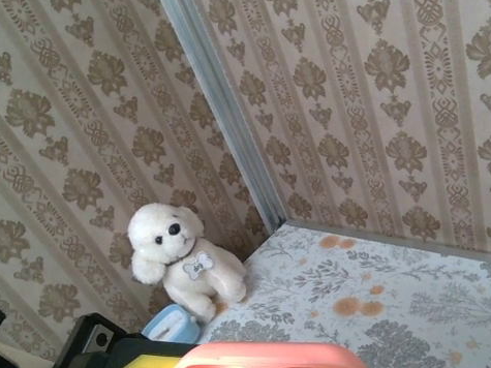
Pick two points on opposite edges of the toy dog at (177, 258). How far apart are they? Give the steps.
Real size ~ 20.6 cm
Edges: (134, 213), (213, 296)
Size in pixels = sqrt((213 - 134)**2 + (296 - 213)**2) = 115 px
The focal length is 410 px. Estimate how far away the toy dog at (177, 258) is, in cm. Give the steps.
Depth = focal length * real size / size in pixels = 410 * 20.6 / 115 = 73.4 cm
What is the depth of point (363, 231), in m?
0.79
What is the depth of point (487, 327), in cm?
51.0
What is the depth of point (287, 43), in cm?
64.0
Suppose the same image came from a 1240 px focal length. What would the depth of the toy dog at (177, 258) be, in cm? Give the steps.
Depth = focal length * real size / size in pixels = 1240 * 20.6 / 115 = 222.1 cm
